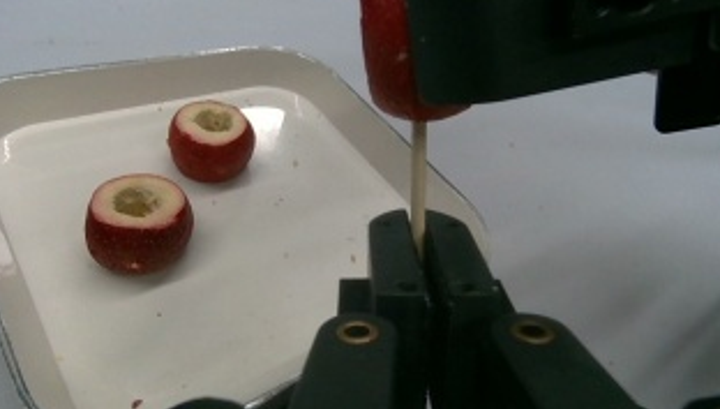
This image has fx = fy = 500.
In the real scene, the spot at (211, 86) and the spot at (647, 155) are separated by 24.8cm, point to point.
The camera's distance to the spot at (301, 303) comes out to 16.1cm.
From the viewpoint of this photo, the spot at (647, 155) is 29.7cm away.
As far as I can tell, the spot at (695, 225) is 25.6cm from the camera.
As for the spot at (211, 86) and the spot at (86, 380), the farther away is the spot at (211, 86).
